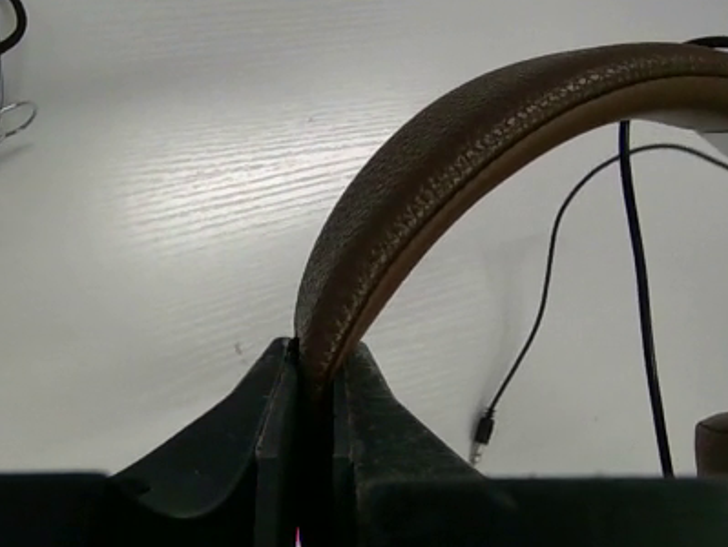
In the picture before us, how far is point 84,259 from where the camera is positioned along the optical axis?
1.134 ft

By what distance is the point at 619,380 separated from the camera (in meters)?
0.43

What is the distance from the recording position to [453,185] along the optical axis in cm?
12.3

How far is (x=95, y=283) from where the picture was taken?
34.5 centimetres

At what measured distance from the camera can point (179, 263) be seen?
0.36 metres

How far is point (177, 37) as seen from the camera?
1.254ft

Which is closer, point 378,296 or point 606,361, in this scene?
point 378,296

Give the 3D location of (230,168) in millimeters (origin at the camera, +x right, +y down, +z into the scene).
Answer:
(-71, -56, 378)

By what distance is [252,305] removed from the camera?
1.209ft

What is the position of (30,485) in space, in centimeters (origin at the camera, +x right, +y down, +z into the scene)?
(-1.6, 1.0, 3.4)

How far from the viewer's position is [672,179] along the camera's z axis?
47.4 cm

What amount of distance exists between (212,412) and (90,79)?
0.31 meters

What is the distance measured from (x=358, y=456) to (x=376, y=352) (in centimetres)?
30.2

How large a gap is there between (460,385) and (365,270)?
287 mm

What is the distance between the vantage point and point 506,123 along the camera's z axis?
0.413 ft

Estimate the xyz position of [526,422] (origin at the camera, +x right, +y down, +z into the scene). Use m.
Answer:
(0.092, 0.084, 0.406)

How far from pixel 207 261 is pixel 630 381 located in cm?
26.1

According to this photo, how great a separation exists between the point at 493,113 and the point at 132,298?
26.4 centimetres

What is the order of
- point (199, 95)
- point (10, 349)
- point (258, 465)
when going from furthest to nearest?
point (199, 95) > point (10, 349) > point (258, 465)

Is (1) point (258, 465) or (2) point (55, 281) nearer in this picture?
(1) point (258, 465)

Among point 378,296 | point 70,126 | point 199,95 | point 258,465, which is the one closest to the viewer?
point 258,465

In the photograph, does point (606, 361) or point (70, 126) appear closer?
point (70, 126)
